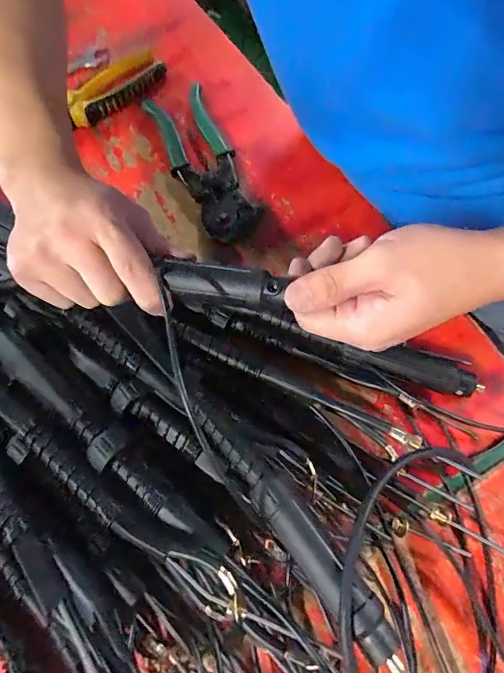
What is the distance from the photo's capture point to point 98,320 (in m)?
0.34

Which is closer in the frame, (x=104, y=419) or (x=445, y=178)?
(x=104, y=419)

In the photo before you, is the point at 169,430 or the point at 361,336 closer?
the point at 361,336

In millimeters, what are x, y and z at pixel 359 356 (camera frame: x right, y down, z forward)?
(91, 17, 363)

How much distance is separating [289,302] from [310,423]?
0.417 feet

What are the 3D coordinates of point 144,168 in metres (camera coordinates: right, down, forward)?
(-0.124, -0.193, 0.493)

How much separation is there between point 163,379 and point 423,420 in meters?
0.22

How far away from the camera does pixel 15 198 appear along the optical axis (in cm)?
31.4

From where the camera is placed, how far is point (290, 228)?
45.1 centimetres

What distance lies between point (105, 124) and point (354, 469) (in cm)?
47.1

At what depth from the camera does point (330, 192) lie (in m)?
0.46

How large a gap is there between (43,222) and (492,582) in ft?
1.34

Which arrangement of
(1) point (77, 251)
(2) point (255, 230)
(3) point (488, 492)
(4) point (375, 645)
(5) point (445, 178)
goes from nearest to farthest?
1. (4) point (375, 645)
2. (1) point (77, 251)
3. (3) point (488, 492)
4. (5) point (445, 178)
5. (2) point (255, 230)

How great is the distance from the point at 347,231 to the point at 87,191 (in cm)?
26.4

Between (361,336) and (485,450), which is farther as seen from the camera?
(485,450)

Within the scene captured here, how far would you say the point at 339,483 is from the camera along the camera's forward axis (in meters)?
0.34

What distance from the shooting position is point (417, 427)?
14.07 inches

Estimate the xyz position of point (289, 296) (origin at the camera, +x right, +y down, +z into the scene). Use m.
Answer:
(0.024, -0.026, 0.273)

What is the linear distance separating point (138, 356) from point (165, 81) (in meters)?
0.39

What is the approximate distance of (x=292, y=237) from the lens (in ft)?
1.48

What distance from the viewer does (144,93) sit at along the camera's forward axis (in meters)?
0.52

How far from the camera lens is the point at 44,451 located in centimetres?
28.4

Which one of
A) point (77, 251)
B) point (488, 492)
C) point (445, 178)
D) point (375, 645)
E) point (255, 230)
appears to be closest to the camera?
point (375, 645)
